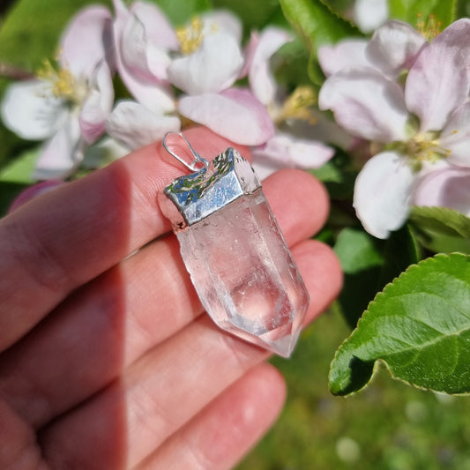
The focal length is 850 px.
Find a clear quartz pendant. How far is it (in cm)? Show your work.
Location: (236, 253)
Opposite edges: (196, 154), (286, 355)
Size in pixels = √((286 - 196)² + (355 - 154)²) = 220 px
Actual size ≈ 4.6 cm
Depth = focal length × actual size / size in pixels = 850 × 4.6 / 220 = 17.8 cm
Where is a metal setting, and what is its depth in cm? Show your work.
Location: (212, 186)
Opposite edges: (175, 205), (251, 167)
Size in pixels = √((251 - 175)² + (205 - 167)²) = 85 px
Actual size ≈ 1.8 cm
Depth = focal length × actual size / size in pixels = 850 × 1.8 / 85 = 18.0 cm
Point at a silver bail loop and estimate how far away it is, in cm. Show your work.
Location: (194, 153)
Opposite edges: (165, 135), (206, 167)
Size in pixels = √((206 - 165)² + (167 - 135)²) = 52 px
Actual size ≈ 1.2 cm
Depth = focal length × actual size / size in pixels = 850 × 1.2 / 52 = 19.6 cm
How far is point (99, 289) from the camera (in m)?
0.199
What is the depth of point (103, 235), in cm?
18.6
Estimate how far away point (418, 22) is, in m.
0.180
